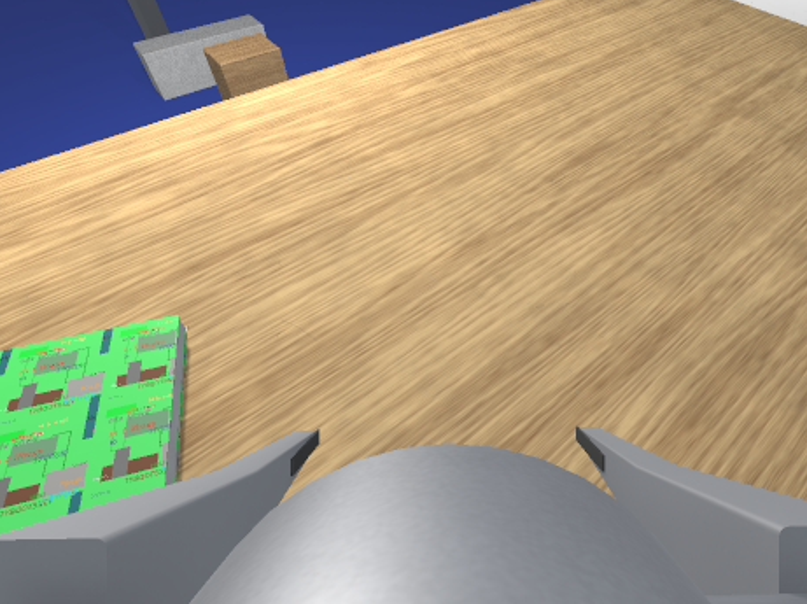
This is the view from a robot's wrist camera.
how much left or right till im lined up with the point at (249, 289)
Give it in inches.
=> Left: 7.7 in
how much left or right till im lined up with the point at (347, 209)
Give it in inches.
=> Left: 4.6 in
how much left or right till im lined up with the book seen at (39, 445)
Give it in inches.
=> Left: 11.7 in
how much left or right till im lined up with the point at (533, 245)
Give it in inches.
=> Right: 3.6 in
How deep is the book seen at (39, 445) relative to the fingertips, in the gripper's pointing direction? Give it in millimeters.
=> 187 mm
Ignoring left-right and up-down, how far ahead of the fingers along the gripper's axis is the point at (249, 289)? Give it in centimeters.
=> 30.2 cm
